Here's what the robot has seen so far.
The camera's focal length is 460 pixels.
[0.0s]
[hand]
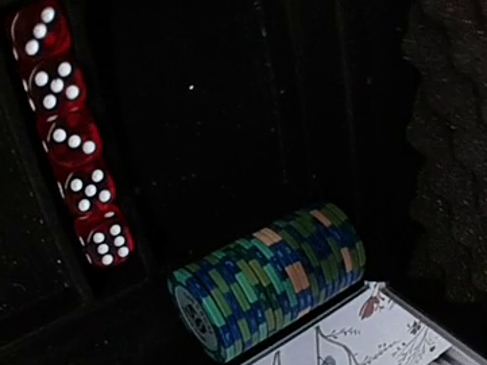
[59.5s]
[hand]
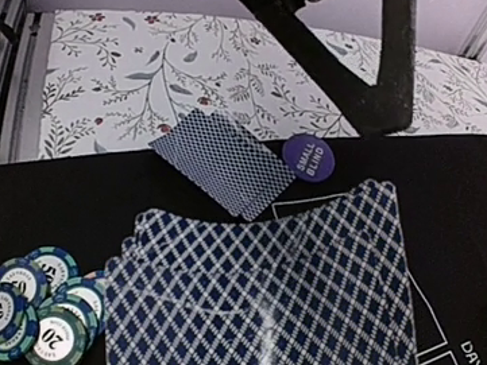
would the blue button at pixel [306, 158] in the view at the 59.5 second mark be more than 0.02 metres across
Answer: Yes.
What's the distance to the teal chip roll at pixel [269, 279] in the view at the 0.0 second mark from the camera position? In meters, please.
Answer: 0.159 metres.
